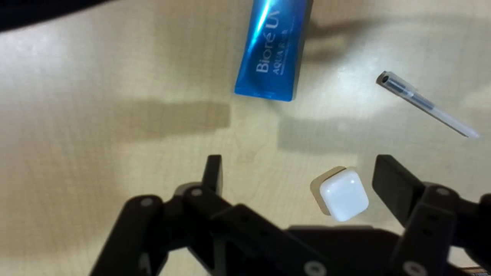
> Grasp planning: width of the white rounded case in cm?
~4.3 cm.
